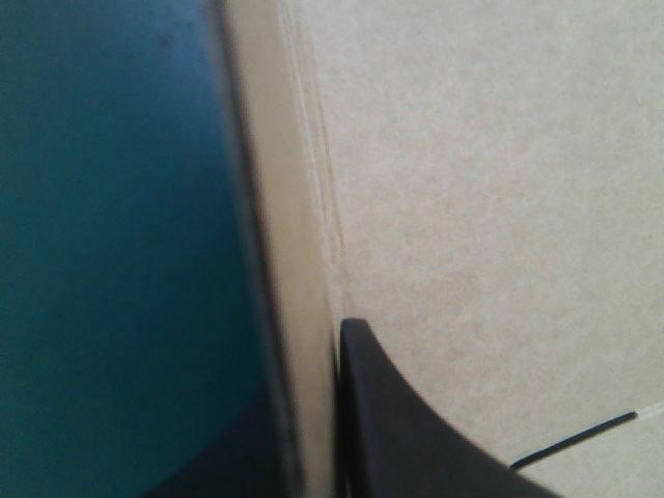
i need the depth for point (246,336)
In cm, please. No need to be exact. Number only.
22
Tell me the distance between the camera and point (249,480). In cm, please. No need to be exact. Number only.
6
what is distance between point (127,193) and point (359,191)
In cm, please. No need to be exact. Number only.
9
Give me the range from the camera to point (647,121). In cm, please. No need to be exact. Number only.
21
How far away from the viewer does point (359,191) sit in cm? No need to be exact. Number only.
21
How far off is point (127,193) from whoever took this picture in cm? No need to be exact. Number only.
21
how far is point (647,121) from point (297,97) in real life
In cm, please. No need to be exact. Number only.
14
